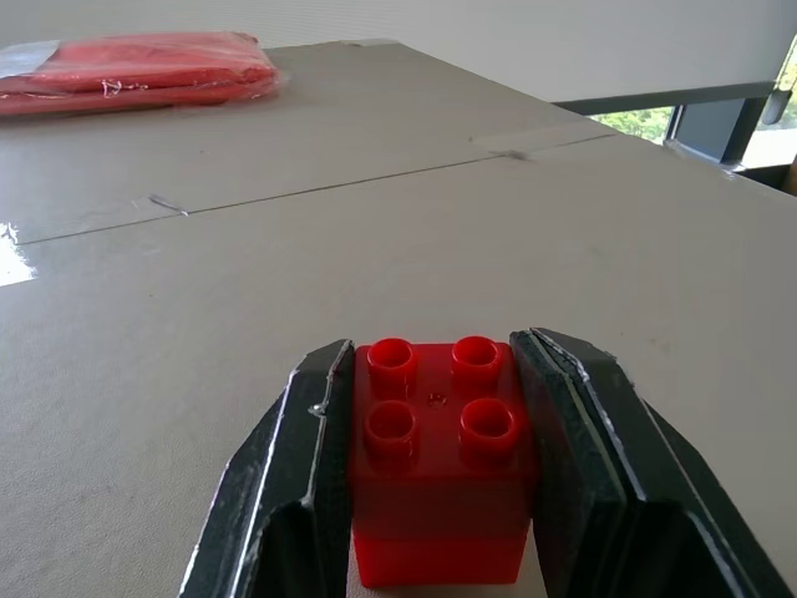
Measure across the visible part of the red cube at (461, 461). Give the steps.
True span ≈ 2.8 cm
Endpoints: (351, 464), (535, 459)
Apparent span = √((535 - 351)² + (464 - 459)²) = 184 px
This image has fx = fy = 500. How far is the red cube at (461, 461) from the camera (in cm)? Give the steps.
Depth = focal length × true span / apparent span = 500 × 2.8 / 184 = 7.6 cm
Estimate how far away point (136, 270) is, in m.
0.187
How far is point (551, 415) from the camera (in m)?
0.069
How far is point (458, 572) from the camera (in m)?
0.088
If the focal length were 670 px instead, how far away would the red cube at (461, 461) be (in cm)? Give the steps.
Depth = focal length × true span / apparent span = 670 × 2.8 / 184 = 10.2 cm
